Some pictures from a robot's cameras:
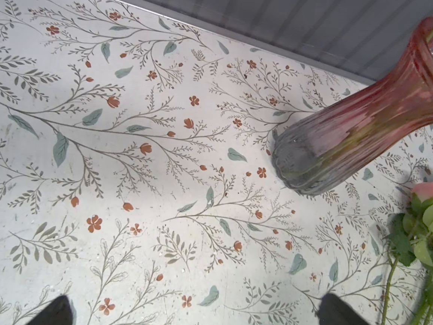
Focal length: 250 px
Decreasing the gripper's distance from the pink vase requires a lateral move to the right.
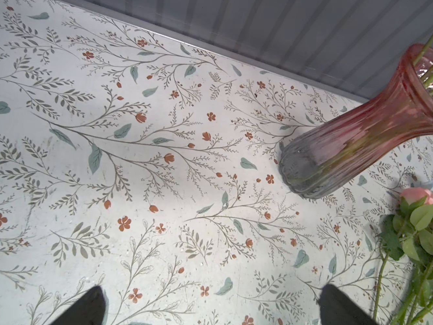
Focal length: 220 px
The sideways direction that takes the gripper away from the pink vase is left.
